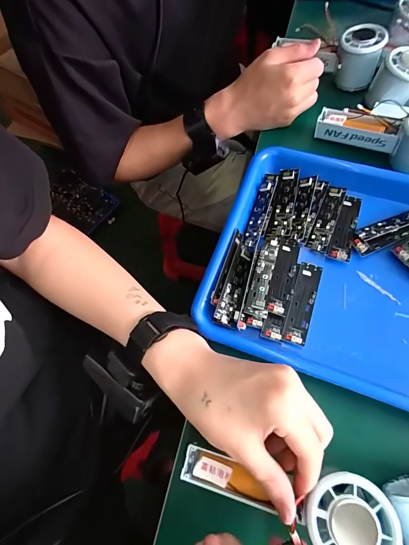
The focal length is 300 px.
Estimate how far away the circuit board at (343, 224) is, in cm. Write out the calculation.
Endpoints: (353, 196), (337, 260)
Real span ≈ 7.6 cm
Apparent span = √((353 - 337)² + (260 - 196)²) = 66 px
Distance = focal length × real span / apparent span = 300 × 7.6 / 66 = 34.5 cm
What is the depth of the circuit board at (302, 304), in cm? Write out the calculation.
Endpoints: (311, 264), (291, 343)
Real span ≈ 8.6 cm
Apparent span = √((311 - 291)² + (343 - 264)²) = 81 px
Distance = focal length × real span / apparent span = 300 × 8.6 / 81 = 31.9 cm
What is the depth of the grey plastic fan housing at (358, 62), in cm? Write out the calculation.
Endpoints: (371, 23), (343, 90)
Real span ≈ 10.2 cm
Apparent span = √((371 - 343)² + (90 - 23)²) = 73 px
Distance = focal length × real span / apparent span = 300 × 10.2 / 73 = 41.9 cm
